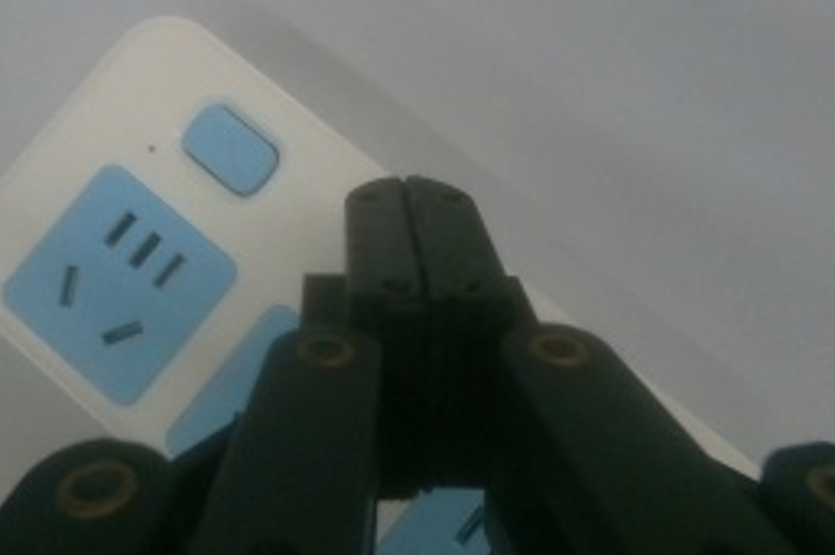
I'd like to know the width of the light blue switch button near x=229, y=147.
0.5 inches

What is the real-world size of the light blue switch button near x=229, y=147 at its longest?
0.7 inches

